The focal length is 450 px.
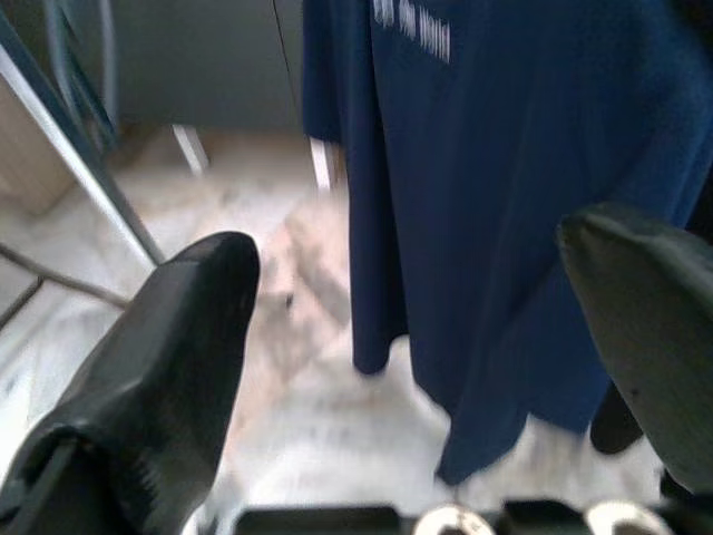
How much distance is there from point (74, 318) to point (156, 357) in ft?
3.743

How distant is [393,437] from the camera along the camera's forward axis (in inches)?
30.65

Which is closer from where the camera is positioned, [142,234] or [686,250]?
[686,250]

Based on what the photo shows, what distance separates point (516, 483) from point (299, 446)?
36.5 cm

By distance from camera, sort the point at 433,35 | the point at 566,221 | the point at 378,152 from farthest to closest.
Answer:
the point at 378,152, the point at 433,35, the point at 566,221

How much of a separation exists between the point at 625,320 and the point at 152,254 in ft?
1.711

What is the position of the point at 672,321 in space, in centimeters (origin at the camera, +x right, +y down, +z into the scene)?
(4.9, 0.9, 6.9)

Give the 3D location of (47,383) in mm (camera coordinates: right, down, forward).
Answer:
(-627, 251, 903)

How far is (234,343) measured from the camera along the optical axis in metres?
0.083

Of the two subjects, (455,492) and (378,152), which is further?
(455,492)

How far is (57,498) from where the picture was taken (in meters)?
0.049

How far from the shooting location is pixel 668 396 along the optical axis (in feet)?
0.236

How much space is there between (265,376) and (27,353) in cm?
53.6

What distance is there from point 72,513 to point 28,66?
1.374 ft

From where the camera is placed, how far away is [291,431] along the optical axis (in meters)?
0.803

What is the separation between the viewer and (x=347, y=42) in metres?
0.346

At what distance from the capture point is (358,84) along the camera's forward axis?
0.354 m

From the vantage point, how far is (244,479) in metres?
0.754

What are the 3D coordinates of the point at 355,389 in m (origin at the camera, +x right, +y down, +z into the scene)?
(0.000, 0.243, 0.844)

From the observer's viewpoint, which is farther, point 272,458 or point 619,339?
point 272,458

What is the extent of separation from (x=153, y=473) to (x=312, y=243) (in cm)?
104.5

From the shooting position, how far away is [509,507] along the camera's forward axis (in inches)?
2.41

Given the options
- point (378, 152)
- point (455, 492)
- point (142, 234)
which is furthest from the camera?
point (455, 492)
